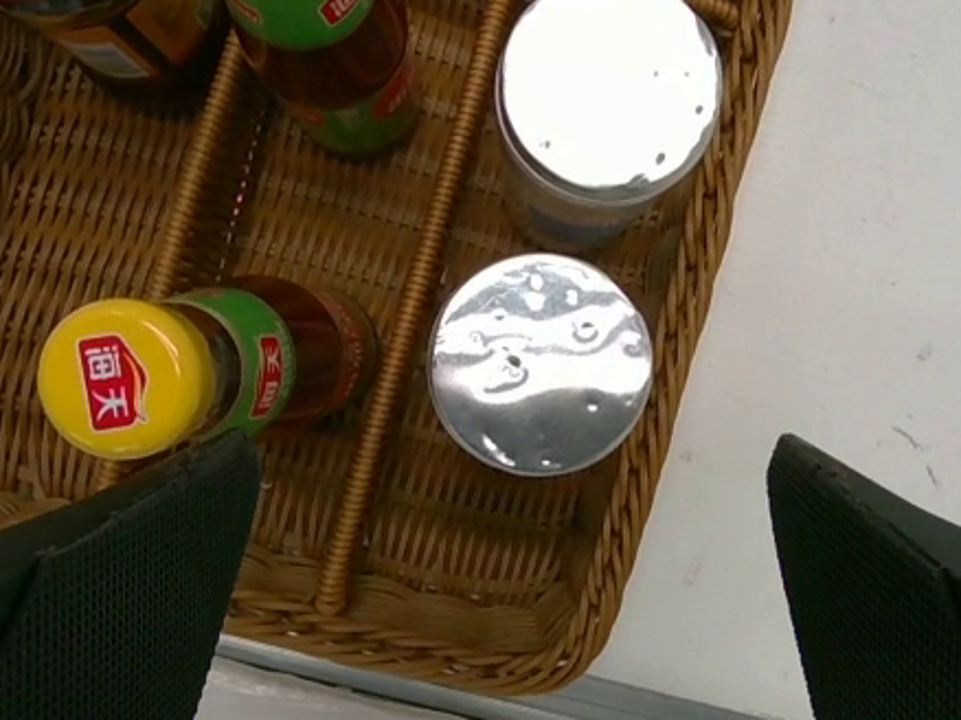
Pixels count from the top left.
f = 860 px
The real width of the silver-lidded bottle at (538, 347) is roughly 56 millimetres.
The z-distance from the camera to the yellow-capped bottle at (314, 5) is 215 millimetres.
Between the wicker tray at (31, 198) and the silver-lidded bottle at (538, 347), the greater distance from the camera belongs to the wicker tray.
